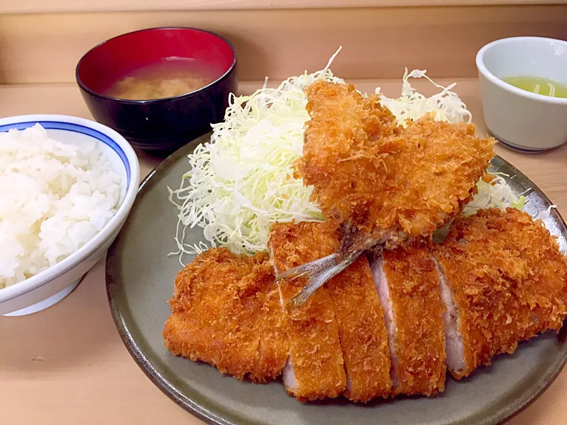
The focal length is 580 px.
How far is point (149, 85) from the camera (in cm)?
44.6
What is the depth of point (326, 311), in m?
0.29
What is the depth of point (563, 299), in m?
0.30
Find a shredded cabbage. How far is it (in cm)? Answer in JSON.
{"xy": [268, 157], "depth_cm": 37.3}
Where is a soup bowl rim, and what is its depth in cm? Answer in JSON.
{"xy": [161, 98], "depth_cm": 38.5}
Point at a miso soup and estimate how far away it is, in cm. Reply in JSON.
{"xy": [165, 80], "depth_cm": 45.1}
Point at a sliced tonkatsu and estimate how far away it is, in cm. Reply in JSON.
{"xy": [337, 314], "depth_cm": 29.3}
